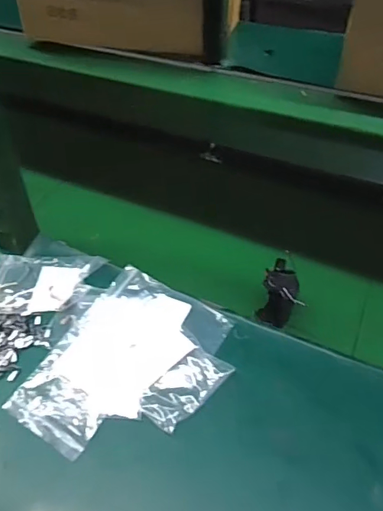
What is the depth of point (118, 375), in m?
0.485
